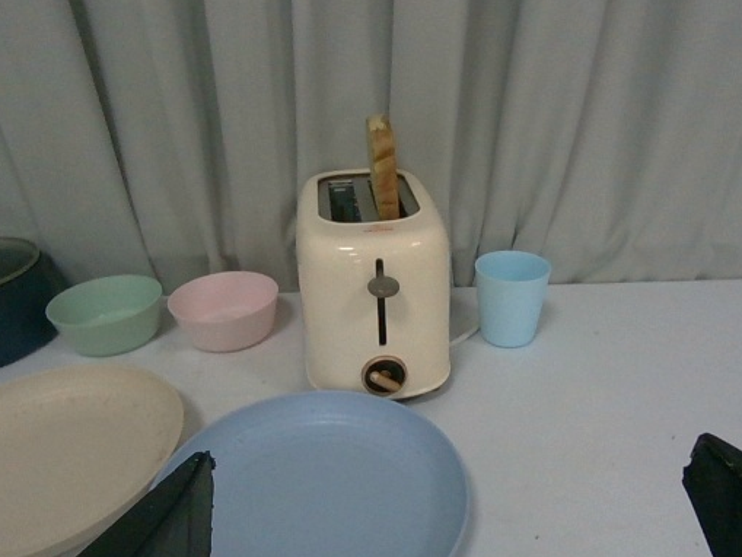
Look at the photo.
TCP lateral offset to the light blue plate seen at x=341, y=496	left: 4 centimeters
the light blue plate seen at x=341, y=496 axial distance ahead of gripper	24 centimeters
